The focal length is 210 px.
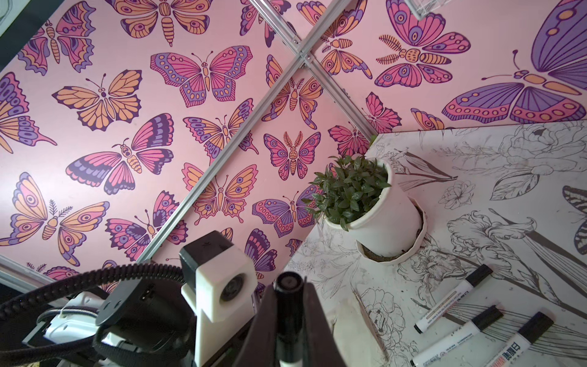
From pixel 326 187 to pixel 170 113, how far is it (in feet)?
1.762

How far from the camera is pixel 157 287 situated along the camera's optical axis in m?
0.189

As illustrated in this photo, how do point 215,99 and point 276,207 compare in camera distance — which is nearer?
point 215,99

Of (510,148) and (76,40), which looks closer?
(510,148)

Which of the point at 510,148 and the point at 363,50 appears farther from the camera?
the point at 363,50

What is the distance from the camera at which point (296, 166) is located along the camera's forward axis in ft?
2.500

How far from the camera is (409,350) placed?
322 mm

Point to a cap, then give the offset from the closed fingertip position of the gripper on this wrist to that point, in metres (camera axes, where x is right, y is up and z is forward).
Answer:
(288, 283), offset (0.001, 0.011, -0.011)

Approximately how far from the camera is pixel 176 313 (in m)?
0.192

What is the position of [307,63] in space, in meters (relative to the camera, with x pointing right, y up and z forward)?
(0.065, 0.363, 0.697)

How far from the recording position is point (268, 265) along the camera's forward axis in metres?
0.787

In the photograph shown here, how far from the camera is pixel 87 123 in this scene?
1.938 ft

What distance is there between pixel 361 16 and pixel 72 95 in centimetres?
78.6

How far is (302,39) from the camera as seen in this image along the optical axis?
2.211ft

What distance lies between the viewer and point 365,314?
0.404 metres

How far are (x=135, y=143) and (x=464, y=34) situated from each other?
0.827 metres

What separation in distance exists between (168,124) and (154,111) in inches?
1.91

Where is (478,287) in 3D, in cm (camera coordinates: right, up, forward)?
(28.0, -15.0, 30.3)
